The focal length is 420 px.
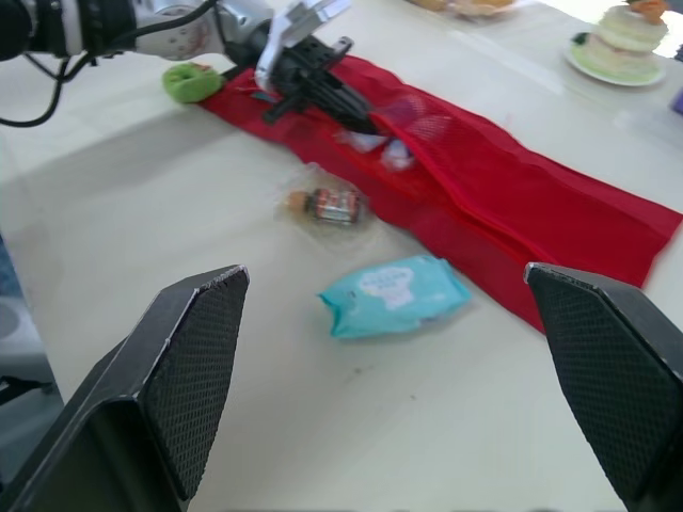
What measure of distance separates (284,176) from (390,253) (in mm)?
124

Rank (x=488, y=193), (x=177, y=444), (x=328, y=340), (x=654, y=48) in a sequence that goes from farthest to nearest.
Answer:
(x=654, y=48), (x=488, y=193), (x=328, y=340), (x=177, y=444)

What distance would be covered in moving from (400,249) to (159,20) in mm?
276

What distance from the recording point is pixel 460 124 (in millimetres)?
421

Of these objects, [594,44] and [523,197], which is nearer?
[523,197]

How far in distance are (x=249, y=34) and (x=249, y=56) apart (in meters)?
0.021

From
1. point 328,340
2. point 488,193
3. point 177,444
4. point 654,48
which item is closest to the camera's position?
point 177,444

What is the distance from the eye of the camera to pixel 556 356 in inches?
3.55

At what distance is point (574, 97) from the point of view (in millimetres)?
487

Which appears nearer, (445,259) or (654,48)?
(445,259)

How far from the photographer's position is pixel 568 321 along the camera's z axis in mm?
83

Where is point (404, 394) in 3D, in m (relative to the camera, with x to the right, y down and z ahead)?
(0.038, 0.086, 0.259)

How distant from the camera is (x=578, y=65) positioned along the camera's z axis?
52.0cm

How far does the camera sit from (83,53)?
0.348 m

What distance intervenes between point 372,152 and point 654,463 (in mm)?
356

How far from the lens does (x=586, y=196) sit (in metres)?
0.365

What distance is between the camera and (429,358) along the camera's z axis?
275mm

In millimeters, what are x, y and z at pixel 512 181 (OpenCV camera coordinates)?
(153, -67, 374)

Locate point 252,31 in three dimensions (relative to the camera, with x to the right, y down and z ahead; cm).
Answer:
(-8.2, -20.3, 37.5)

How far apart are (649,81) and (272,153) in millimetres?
463

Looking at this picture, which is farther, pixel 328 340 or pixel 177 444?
pixel 328 340

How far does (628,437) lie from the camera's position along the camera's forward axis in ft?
0.217
